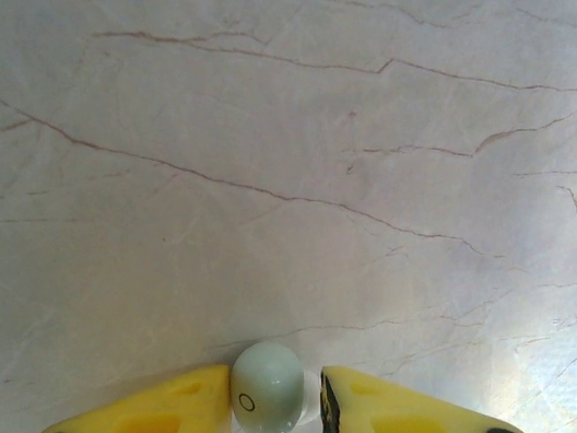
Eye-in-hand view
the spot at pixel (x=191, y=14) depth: 63 millimetres
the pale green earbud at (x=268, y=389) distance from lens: 86 millimetres
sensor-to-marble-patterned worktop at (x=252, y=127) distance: 75 millimetres
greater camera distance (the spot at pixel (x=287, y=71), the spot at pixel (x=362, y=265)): the spot at pixel (x=362, y=265)
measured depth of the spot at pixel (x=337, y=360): 109 millimetres
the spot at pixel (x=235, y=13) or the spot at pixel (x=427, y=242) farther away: the spot at pixel (x=427, y=242)
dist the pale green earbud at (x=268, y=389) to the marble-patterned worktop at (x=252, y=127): 52 millimetres
